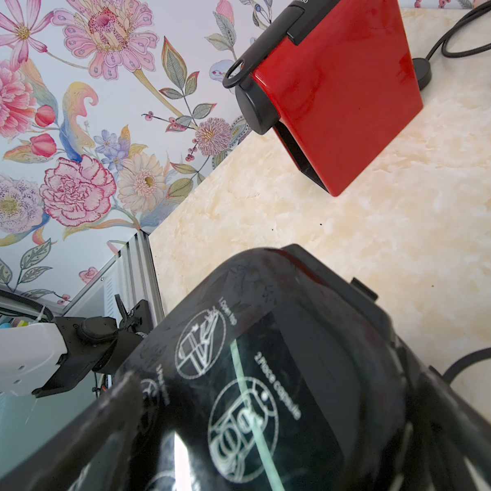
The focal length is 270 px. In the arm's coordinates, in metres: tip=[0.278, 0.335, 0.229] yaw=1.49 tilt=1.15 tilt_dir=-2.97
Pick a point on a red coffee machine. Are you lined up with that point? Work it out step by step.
Red coffee machine: at (340, 93)
Spot straight below the gripper: (279, 392)
Offset right in the image ≈ 0.030 m
Offset up in the image ≈ 0.311 m
Image right, in the arm's axes = (cos(yaw), sin(yaw)) = (cos(1.49), sin(1.49)) = (0.081, 0.997)
Image up, in the arm's axes = (-sin(yaw), cos(yaw)) = (-0.997, 0.081)
Move = offset right × image right + offset up × image up = 0.030 × (0.081, 0.997) + 0.311 × (-0.997, 0.081) = (-0.308, 0.055) m
New position = tip + move = (0.278, 0.335) + (-0.308, 0.055) = (-0.030, 0.390) m
Length of the move = √((-0.308)² + 0.055²) = 0.313 m
Lined up (within 0.02 m)? 0.313 ≥ 0.02, so no
